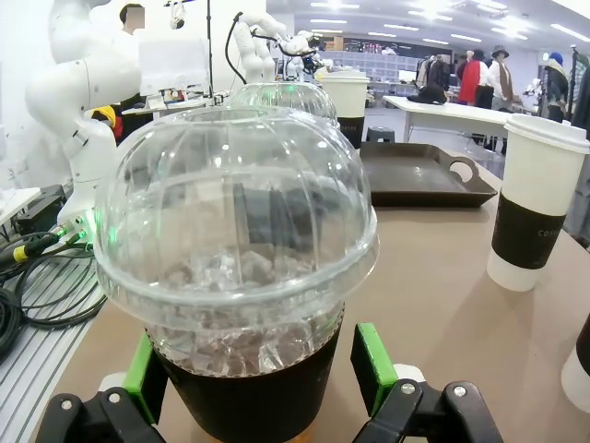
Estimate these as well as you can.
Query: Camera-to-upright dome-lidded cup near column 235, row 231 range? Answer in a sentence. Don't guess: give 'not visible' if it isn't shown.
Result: The estimated depth of the upright dome-lidded cup near column 235, row 231 from the camera is 0.07m.
